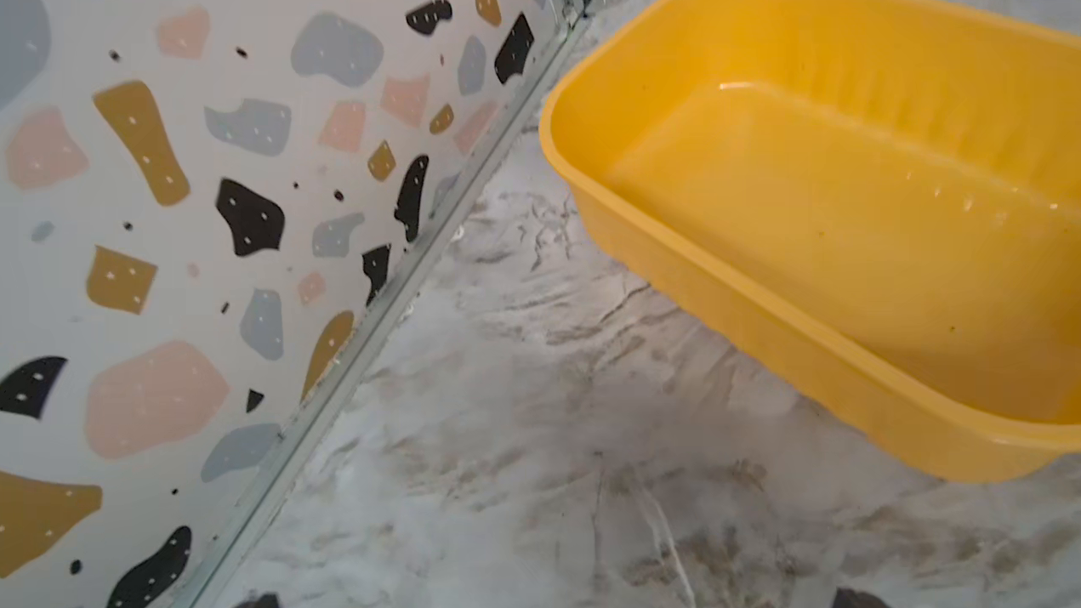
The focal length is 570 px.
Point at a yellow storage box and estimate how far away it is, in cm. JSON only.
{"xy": [901, 232], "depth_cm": 26.4}
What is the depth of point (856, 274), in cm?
25.8
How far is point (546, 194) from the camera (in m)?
0.340
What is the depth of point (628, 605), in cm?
20.6
